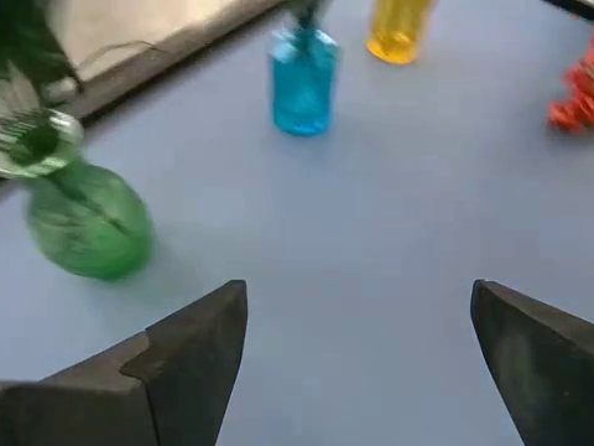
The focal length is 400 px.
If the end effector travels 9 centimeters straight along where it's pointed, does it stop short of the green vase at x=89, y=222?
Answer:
Yes.
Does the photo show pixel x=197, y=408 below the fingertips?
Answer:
Yes.
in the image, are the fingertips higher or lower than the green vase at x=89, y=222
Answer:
Lower.
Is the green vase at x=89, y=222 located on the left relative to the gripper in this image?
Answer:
Yes.
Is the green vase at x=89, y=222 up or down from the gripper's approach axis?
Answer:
down
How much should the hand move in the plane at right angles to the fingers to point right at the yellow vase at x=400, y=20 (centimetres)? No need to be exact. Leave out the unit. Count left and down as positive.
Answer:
(-7, -12)
